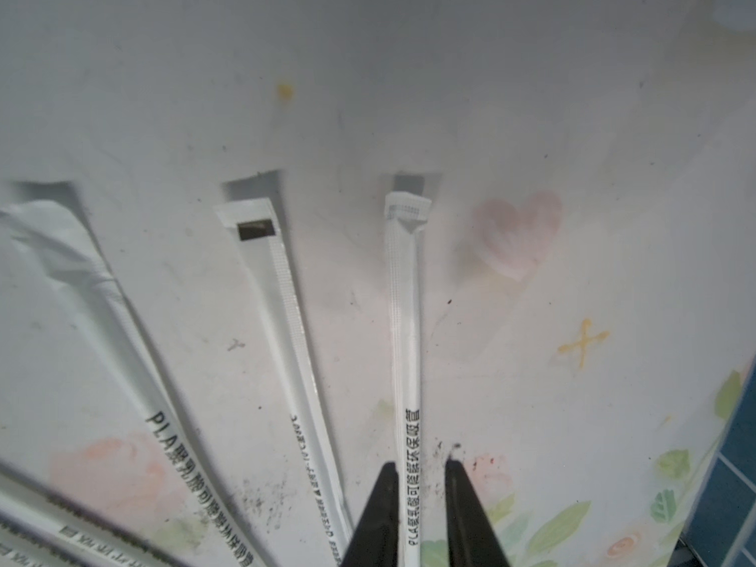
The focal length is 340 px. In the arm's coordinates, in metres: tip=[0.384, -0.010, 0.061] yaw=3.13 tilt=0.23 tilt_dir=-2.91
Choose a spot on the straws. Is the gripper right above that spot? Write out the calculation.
Straws: at (404, 336)
Where the gripper would land: (390, 369)
Offset right in the image ≈ 0.006 m
Offset up in the image ≈ 0.014 m
Image right, in the arm's axes = (cos(yaw), sin(yaw)) = (cos(3.13), sin(3.13)) = (-1.000, 0.012)
Image up, in the arm's axes = (-sin(yaw), cos(yaw)) = (-0.012, -1.000)
Move = offset right × image right + offset up × image up = 0.006 × (-1.000, 0.012) + 0.014 × (-0.012, -1.000) = (-0.006, -0.014) m
Target = tip + move = (0.384, -0.010) + (-0.006, -0.014) = (0.378, -0.024) m
Length of the move = √((-0.006)² + (-0.014)²) = 0.015 m
Lined up (within 0.02 m)? 0.015 < 0.02, so yes
